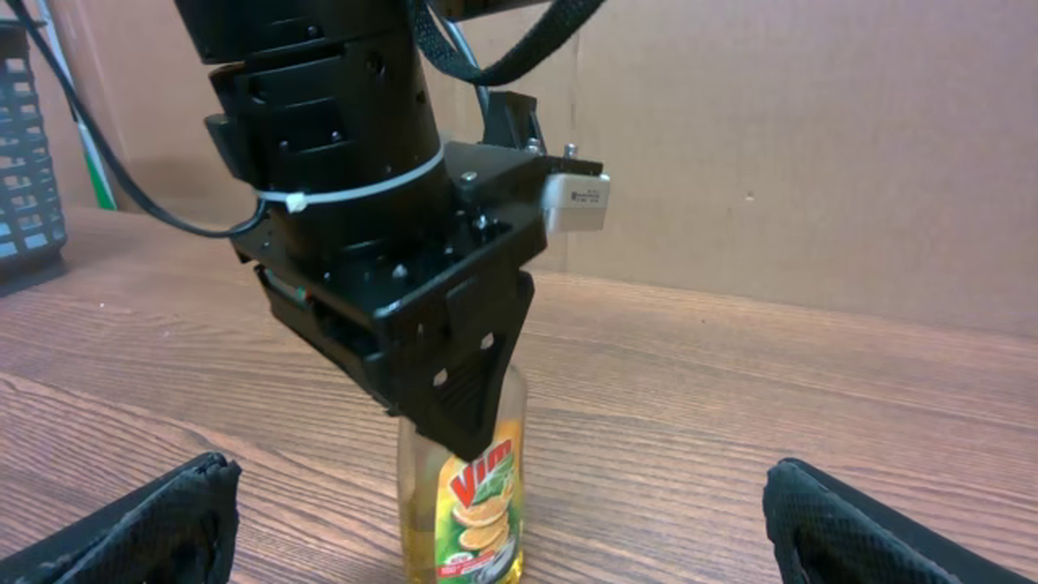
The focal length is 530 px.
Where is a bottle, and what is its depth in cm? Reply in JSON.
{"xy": [459, 495], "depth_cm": 22.4}
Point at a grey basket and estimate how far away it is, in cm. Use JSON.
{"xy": [30, 203], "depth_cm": 57.5}
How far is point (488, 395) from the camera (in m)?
0.20
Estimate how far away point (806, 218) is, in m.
0.54
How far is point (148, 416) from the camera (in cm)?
39.9
